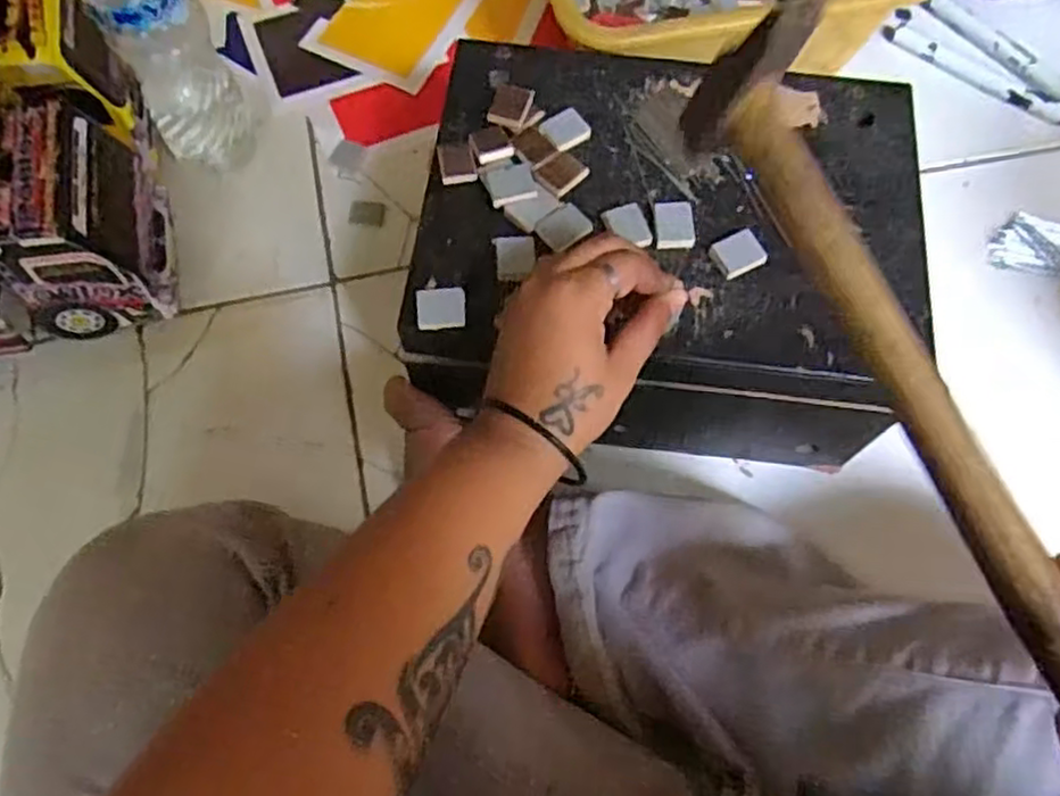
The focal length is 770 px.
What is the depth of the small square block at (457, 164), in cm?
43.2
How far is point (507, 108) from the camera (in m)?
0.438
